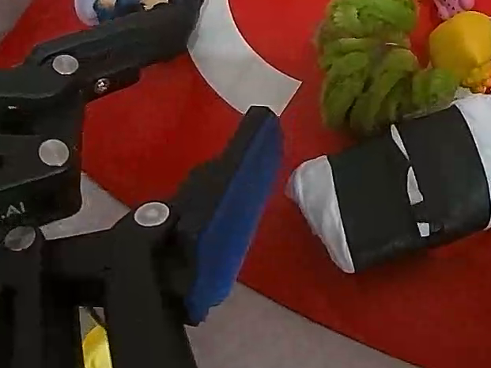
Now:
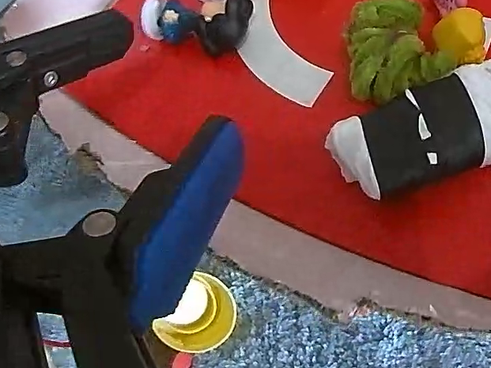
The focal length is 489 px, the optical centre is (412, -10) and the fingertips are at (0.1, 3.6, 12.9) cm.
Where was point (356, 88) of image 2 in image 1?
[329, 116]
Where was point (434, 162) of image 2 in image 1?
[425, 234]
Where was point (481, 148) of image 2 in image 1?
[486, 210]
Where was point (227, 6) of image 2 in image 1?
out of view
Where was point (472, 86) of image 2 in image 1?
[478, 127]
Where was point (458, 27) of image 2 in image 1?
[463, 38]
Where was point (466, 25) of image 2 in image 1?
[472, 36]
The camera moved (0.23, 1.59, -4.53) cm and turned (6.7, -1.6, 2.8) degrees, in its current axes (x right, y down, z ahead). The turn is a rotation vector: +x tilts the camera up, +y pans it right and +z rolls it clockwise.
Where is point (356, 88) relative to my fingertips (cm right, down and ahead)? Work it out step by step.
In image 1: (329, 116)
Lens distortion: small
Without the rotation = (329, 116) rotated by (-6.7, 1.6, -2.8) degrees = (348, 182)
Shift in y = 182 − 88 = 94 px
Pixels from centre = 182 − (-10) = 192 px
Depth = (focal length × move down − pixels from centre × move ahead) ÷ shift = (489 × 1.59 − 192 × (-4.53)) ÷ 94 = (777.51 − (-869.76)) ÷ 94 = 1647.27 ÷ 94 = 17.5 cm
Right of the camera = (x − centre x) × depth ÷ focal length = (356 − 412) × 17.5 ÷ 489 = -2.0 cm
Down from the camera = (y − centre y) × depth ÷ focal length = (88 − (-10)) × 17.5 ÷ 489 = 3.5 cm
From the fingertips = (right, down, depth) − fingertips = (-2.0, 3.5, 17.5) − (0.1, 3.6, 12.9) = (-2.1, -0.1, 4.6) cm
Between the fingers? no
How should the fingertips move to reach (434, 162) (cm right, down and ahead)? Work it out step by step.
In image 1: (425, 234)
Lens distortion: large, but it mostly cancels out here
Without the rotation = (425, 234) rotated by (-6.7, 1.6, -2.8) degrees = (454, 309)
Shift in y = 309 − 162 = 147 px
Pixels from centre = 309 − (-10) = 319 px
Depth = (focal length × move down − pixels from centre × move ahead) ÷ shift = (489 × 1.59 − 319 × (-4.53)) ÷ 147 = (777.51 − (-1445.07)) ÷ 147 = 2222.58 ÷ 147 = 15.1 cm
Right of the camera ≈ 0.7 cm
Down from the camera ≈ 5.6 cm
From the fingertips = (right, down, depth) − fingertips = (0.7, 5.6, 15.1) − (0.1, 3.6, 12.9) = (0.6, 2.0, 2.2) cm
Between the fingers? no
